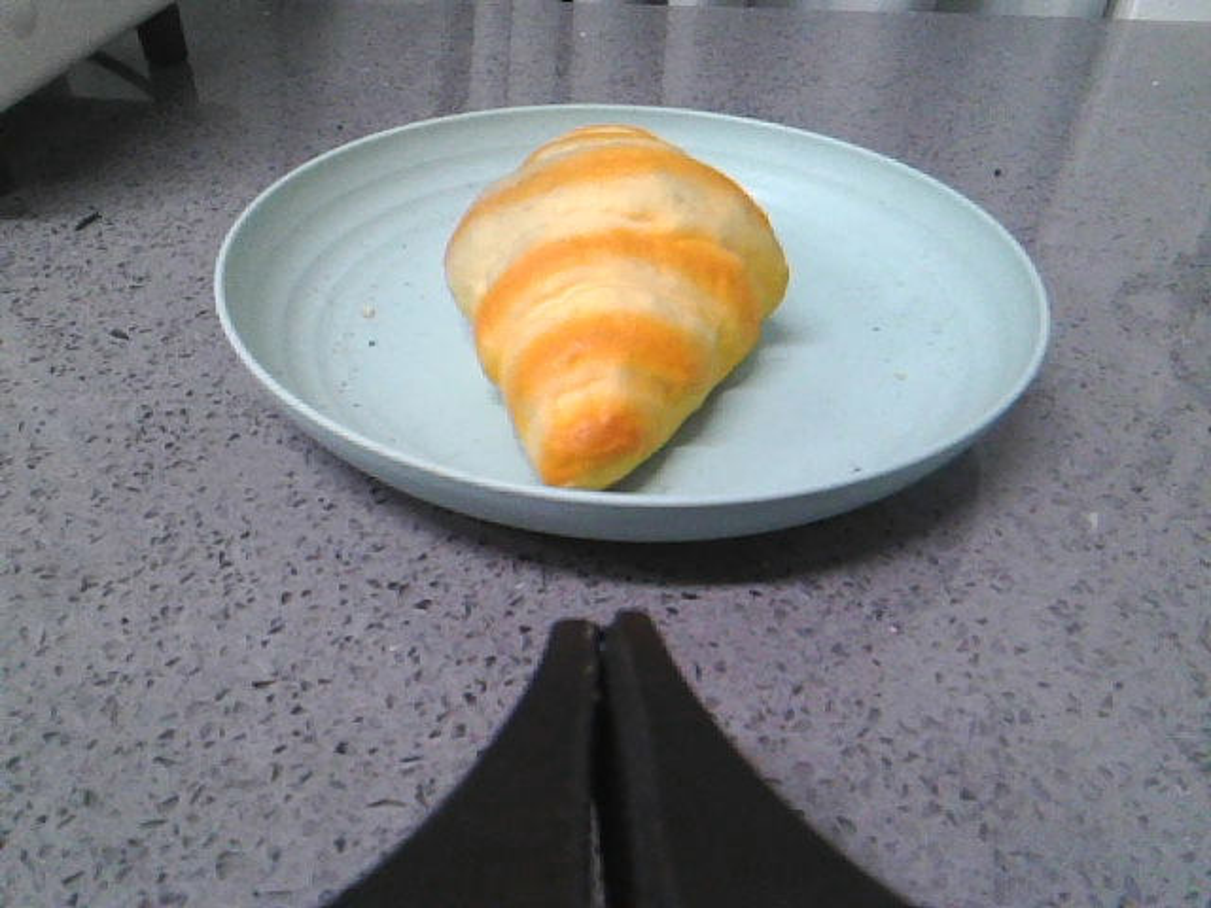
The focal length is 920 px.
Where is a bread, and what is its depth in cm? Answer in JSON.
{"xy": [615, 292], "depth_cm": 19.6}
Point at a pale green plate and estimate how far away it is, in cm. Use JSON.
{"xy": [909, 405], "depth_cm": 22.2}
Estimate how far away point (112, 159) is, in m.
0.33
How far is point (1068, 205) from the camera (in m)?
0.33
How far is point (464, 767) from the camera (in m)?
0.15
